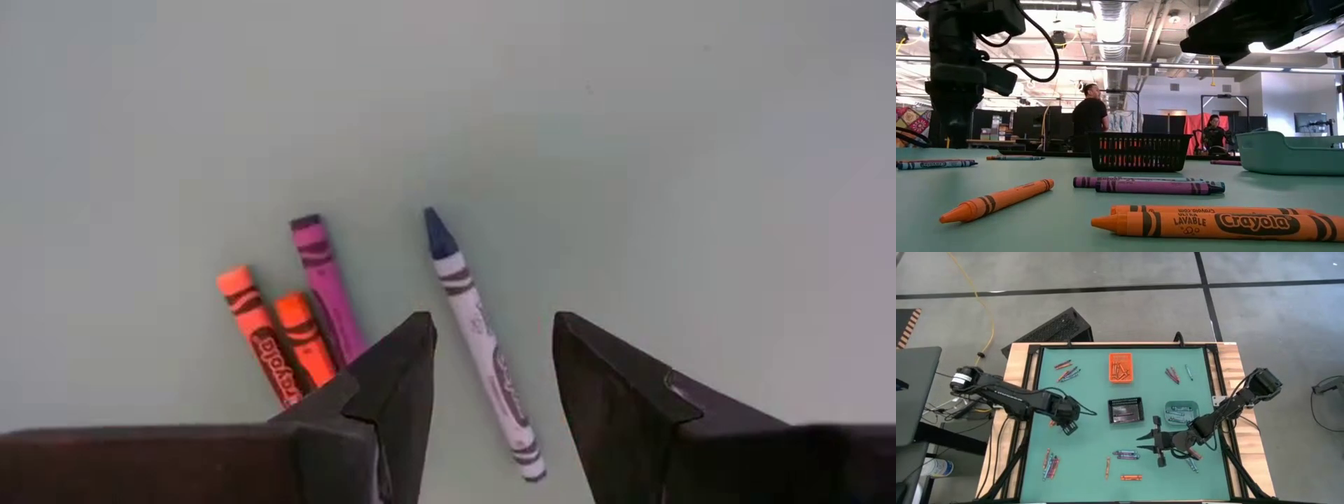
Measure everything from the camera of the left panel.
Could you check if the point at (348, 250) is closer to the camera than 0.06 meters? no
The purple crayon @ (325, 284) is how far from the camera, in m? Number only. 0.120
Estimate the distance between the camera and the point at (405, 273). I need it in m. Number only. 0.126
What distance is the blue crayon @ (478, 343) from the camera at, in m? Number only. 0.127
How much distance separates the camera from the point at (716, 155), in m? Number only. 0.128
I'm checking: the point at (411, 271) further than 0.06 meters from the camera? yes
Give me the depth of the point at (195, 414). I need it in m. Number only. 0.127
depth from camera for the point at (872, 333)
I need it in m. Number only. 0.144
